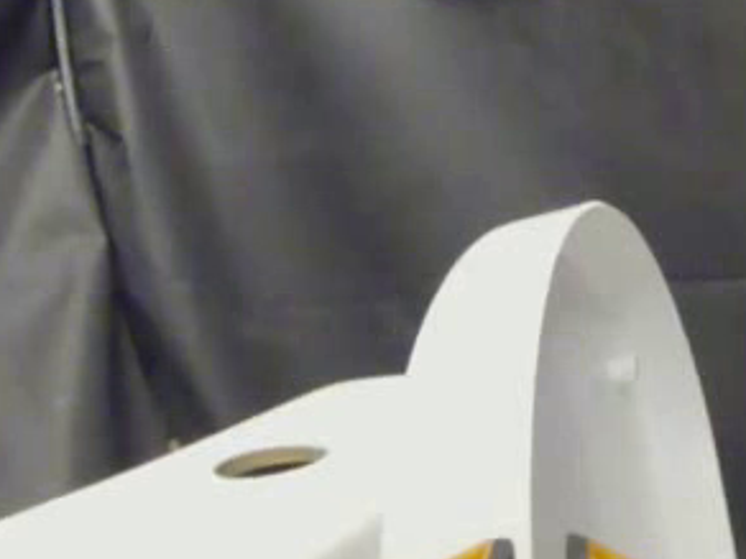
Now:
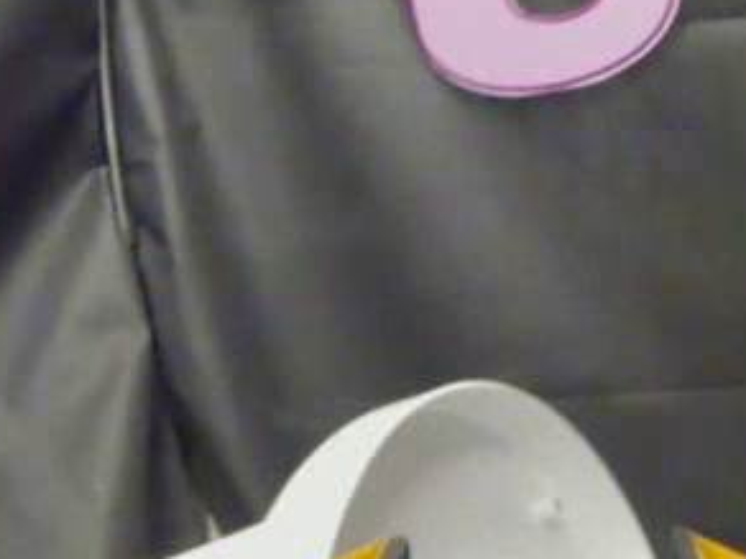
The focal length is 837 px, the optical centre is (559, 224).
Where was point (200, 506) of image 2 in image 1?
[162, 421]
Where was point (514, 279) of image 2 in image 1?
[478, 175]
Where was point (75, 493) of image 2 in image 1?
[34, 415]
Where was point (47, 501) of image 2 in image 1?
[4, 424]
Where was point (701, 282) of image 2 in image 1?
[670, 173]
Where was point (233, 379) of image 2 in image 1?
[193, 283]
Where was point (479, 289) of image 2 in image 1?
[439, 180]
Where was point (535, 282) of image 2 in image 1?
[500, 177]
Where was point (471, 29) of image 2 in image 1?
out of view
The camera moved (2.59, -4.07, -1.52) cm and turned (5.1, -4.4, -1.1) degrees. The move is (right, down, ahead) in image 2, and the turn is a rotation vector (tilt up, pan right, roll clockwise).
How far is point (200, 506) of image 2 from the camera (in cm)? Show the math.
In image 1: (162, 421)
Lens distortion: too large to triangulate
Depth by eye: about 61.4 cm
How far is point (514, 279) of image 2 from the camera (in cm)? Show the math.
In image 1: (478, 175)
Lens distortion: too large to triangulate
Depth by eye: about 72.5 cm
